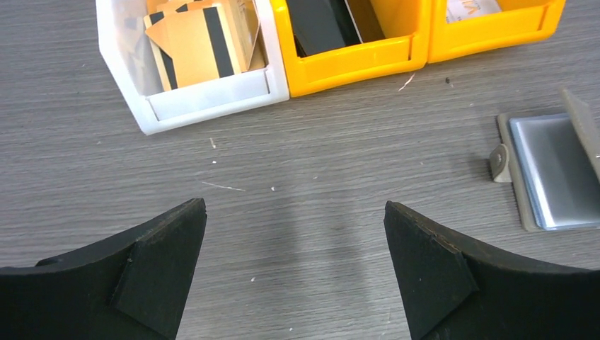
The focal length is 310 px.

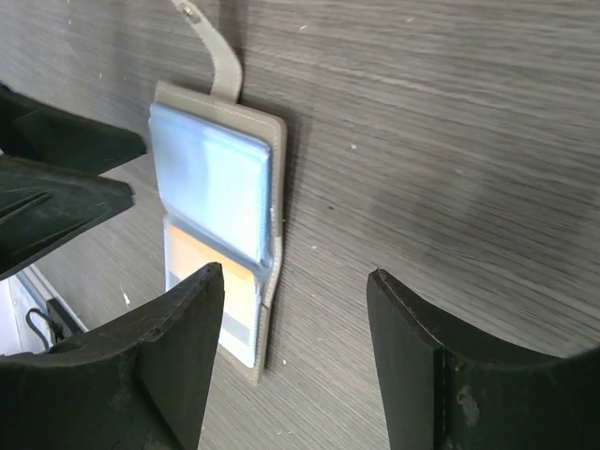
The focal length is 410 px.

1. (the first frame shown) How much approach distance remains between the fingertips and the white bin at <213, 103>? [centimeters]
Around 11.3 cm forward.
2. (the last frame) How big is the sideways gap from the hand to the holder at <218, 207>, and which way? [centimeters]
For the holder at <218, 207>: 4.2 cm left.
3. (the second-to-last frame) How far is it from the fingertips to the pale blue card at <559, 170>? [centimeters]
The gap is 23.4 cm.
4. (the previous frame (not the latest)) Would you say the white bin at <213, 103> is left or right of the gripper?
For the white bin at <213, 103>, it's left.
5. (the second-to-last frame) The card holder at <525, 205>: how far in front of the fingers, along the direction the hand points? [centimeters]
I'd say 5.5 cm.
